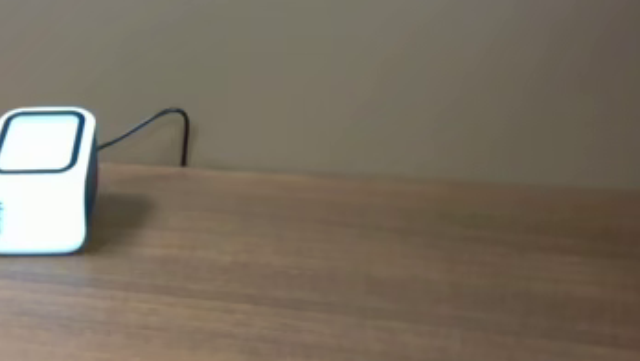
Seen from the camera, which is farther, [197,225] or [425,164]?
[425,164]

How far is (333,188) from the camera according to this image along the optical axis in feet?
1.98

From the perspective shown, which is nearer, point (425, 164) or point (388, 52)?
point (388, 52)

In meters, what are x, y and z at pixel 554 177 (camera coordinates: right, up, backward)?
(0.233, 0.002, -0.649)

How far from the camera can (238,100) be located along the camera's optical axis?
1.986ft

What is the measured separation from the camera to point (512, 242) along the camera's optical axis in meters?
0.53

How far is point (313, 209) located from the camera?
56.3 cm

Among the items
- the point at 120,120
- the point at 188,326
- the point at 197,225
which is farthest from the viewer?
the point at 120,120

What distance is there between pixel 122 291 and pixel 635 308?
0.37m

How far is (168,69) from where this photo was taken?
0.59 metres

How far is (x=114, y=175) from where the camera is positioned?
595mm

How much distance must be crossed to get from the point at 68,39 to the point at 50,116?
4.58 inches

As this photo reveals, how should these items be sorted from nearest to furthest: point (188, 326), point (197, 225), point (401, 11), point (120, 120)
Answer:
point (188, 326)
point (197, 225)
point (401, 11)
point (120, 120)

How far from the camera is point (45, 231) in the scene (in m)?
0.45

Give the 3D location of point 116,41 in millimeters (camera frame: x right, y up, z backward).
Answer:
(-204, 140, -576)

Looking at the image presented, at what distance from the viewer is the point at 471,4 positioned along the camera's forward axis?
0.57 metres

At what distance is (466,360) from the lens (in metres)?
0.39

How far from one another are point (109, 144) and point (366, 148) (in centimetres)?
27.5

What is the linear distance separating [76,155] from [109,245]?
8.0cm

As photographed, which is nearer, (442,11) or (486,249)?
(486,249)

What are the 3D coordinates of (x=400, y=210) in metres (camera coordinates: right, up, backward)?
(0.071, -0.028, -0.572)

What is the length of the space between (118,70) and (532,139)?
16.54 inches

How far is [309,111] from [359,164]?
0.08 meters
